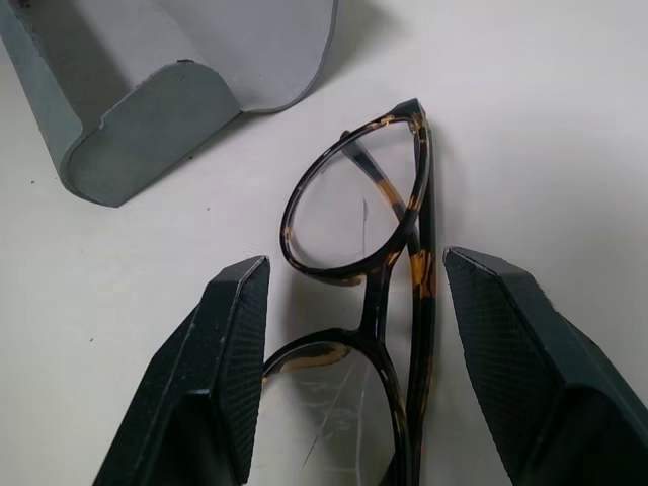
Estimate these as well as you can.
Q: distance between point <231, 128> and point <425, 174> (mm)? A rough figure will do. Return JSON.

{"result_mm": 76}

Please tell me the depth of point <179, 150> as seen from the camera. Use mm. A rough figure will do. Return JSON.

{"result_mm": 142}

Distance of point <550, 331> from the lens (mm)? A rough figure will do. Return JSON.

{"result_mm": 64}

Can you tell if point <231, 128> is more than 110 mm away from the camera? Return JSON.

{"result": true}

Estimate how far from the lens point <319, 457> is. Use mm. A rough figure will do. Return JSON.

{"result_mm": 98}

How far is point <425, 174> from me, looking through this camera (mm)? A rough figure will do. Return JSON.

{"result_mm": 119}

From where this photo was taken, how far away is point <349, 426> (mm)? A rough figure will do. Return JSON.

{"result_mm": 100}

